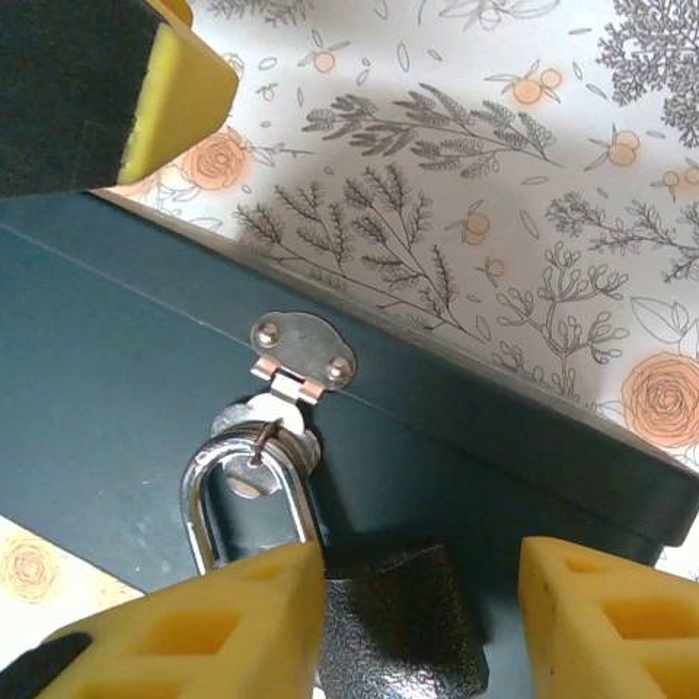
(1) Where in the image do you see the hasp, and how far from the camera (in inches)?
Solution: (302, 353), 4.3in
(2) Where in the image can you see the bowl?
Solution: bowl not found
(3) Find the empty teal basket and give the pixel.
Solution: not in the image
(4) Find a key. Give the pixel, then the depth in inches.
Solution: not in the image
